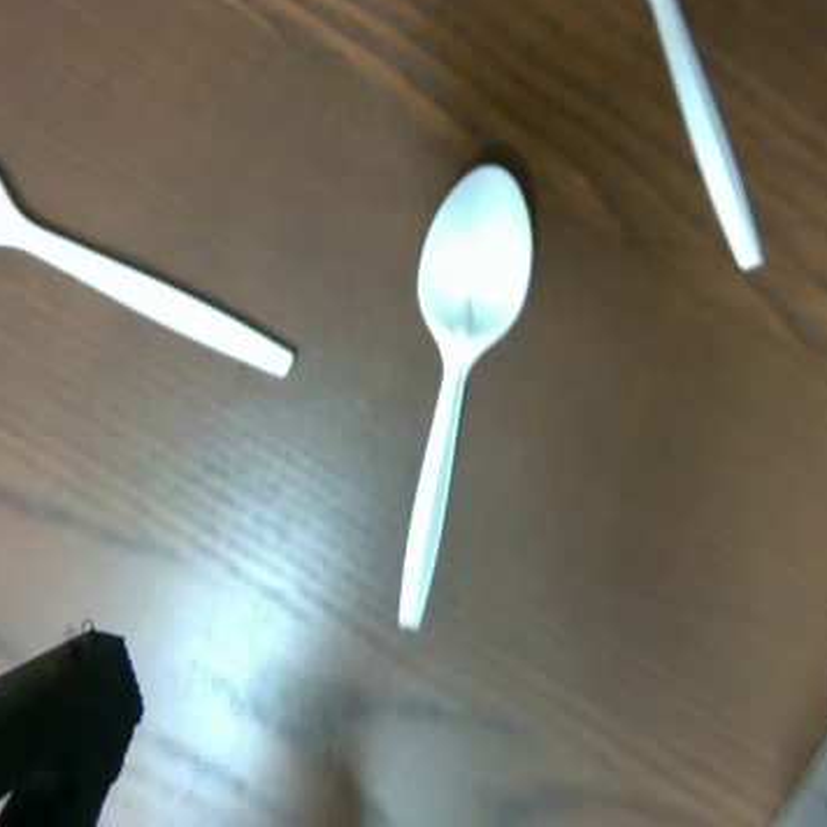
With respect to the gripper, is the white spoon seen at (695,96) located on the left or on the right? Right.
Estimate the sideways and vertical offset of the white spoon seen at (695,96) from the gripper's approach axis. Right: 3.0 in / up: 2.2 in.
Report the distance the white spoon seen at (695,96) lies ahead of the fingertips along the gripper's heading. 8.4 in.
